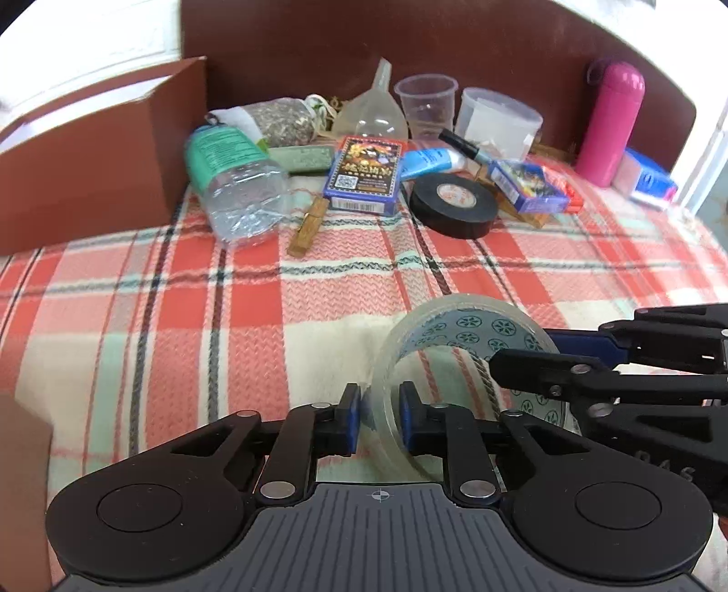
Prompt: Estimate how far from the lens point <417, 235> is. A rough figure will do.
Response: The depth is 0.26 m.

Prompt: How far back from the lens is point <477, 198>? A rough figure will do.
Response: Somewhere near 0.29 m.

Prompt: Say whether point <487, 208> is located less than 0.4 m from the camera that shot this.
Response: yes

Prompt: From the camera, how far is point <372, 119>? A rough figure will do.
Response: The camera is 0.32 m from point <372, 119>.

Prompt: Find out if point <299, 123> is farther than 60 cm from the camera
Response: no

